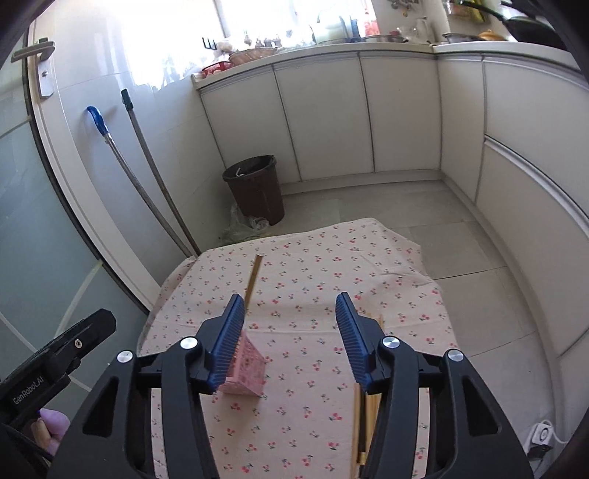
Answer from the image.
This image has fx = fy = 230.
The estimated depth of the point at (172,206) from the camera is 64.7 cm.
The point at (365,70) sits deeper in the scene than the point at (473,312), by 25.8 cm.
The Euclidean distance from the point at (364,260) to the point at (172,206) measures 58.3 cm.
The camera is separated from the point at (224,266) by 53.0 cm.
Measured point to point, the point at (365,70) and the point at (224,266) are 100.0 cm apart.
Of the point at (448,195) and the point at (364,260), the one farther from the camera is the point at (448,195).
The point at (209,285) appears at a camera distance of 49.1 cm.
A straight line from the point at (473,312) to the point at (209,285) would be 75.3 cm long.
